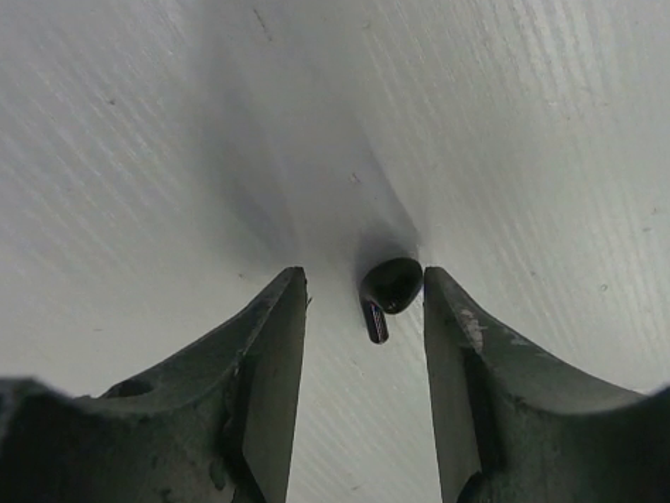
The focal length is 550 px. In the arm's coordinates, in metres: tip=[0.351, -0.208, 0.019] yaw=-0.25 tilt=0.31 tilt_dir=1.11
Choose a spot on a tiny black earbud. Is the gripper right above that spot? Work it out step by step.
Tiny black earbud: pixel (388, 288)
Where the gripper would land: (360, 263)
Error right in the image ≈ 0.006 m
Error up in the image ≈ -0.005 m
Image right, in the arm's axes = (cos(yaw), sin(yaw)) = (cos(-0.25), sin(-0.25)) = (0.969, -0.247)
Image up, in the arm's axes = (-sin(yaw), cos(yaw)) = (0.247, 0.969)
Move = error right × image right + error up × image up = 0.006 × (0.969, -0.247) + (-0.005) × (0.247, 0.969) = (0.005, -0.006) m
Target = tip + move = (0.351, -0.208) + (0.005, -0.006) = (0.356, -0.214) m
Distance to move = √(0.005² + (-0.006)²) = 0.008 m
Lined up (within 0.02 m)? 0.008 < 0.02, so yes
